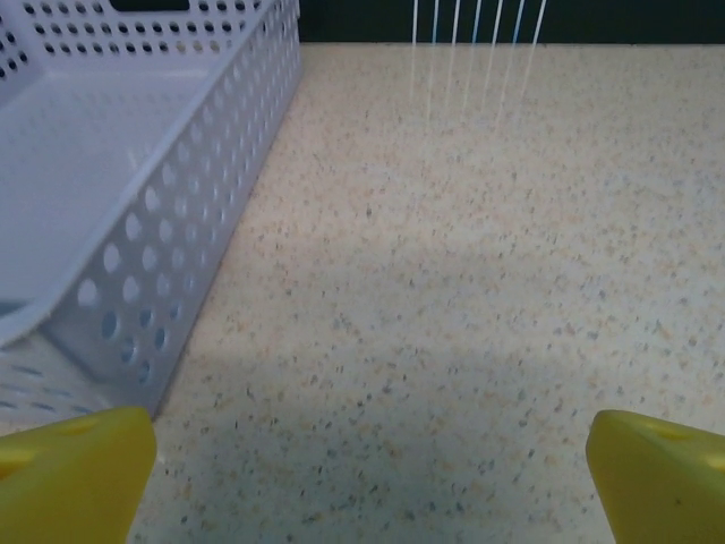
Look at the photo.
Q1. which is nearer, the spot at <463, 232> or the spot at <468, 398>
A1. the spot at <468, 398>

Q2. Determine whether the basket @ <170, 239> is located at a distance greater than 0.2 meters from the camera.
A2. no

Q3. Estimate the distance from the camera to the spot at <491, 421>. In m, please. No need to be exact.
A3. approx. 0.17 meters

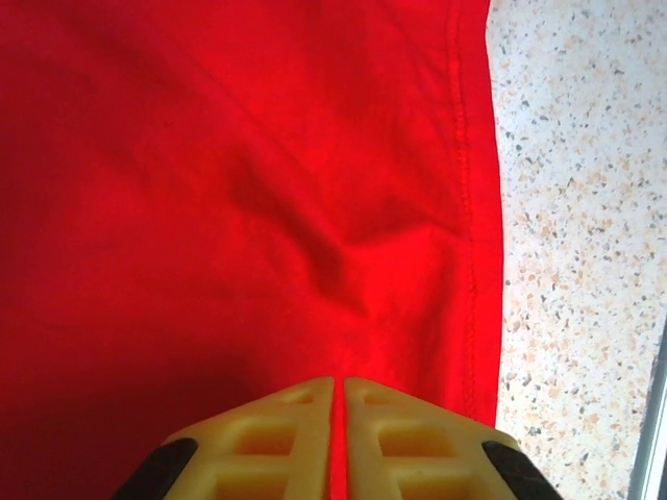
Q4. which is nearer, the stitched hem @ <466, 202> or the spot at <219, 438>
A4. the spot at <219, 438>

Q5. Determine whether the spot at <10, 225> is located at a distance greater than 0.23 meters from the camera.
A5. no

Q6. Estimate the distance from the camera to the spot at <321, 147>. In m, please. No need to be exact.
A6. approx. 0.13 meters

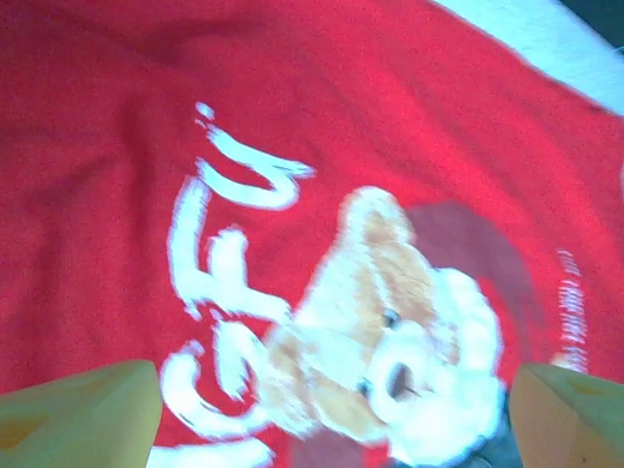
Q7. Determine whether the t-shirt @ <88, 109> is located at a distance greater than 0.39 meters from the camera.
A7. no

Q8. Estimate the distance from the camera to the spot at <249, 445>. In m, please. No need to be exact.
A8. approx. 0.20 meters

